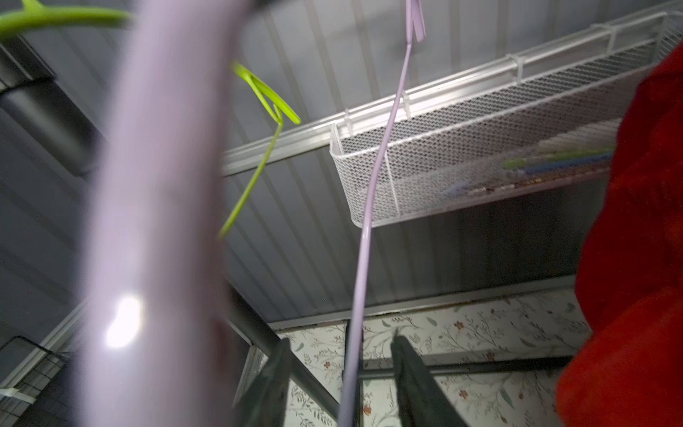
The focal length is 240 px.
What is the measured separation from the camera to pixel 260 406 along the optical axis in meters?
0.063

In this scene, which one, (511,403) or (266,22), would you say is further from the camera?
(511,403)

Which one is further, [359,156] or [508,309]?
[508,309]

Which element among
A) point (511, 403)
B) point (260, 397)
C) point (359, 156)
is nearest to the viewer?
point (260, 397)

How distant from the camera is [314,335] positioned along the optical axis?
626 millimetres

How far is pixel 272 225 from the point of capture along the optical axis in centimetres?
50.8

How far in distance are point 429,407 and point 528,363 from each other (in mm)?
523

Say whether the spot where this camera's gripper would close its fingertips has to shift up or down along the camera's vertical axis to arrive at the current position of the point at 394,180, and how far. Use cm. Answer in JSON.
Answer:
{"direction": "up", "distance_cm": 8.9}

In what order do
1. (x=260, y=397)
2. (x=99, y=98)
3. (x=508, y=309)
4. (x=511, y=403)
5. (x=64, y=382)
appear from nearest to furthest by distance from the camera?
(x=260, y=397) → (x=64, y=382) → (x=99, y=98) → (x=511, y=403) → (x=508, y=309)

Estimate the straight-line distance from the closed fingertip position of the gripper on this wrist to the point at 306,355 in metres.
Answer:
0.578

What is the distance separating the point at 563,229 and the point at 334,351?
549 millimetres

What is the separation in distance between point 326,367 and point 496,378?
34.4 cm

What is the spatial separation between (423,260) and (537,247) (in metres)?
0.236

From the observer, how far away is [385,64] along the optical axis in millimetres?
332

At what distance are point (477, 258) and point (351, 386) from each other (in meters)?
0.543

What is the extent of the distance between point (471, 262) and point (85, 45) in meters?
0.764

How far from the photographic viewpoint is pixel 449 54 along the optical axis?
322mm

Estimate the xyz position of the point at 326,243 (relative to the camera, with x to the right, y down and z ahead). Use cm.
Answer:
(-3.4, 6.4, 53.3)

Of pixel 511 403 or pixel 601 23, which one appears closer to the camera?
pixel 601 23

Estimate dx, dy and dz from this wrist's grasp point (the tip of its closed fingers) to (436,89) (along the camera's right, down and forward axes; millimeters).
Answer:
(130, -209, 231)

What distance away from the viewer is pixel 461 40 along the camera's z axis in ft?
1.025

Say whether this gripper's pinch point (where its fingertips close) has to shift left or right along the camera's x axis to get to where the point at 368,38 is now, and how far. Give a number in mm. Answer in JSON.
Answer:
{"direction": "right", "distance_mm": 35}

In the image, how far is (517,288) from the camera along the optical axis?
1.805 feet

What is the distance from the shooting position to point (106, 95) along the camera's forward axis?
37.2cm

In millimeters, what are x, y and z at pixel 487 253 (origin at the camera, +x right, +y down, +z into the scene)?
(322, 84, 529)

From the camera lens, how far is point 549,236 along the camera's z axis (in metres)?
0.492

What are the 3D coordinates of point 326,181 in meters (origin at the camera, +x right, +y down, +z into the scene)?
(-0.028, -0.055, 0.442)
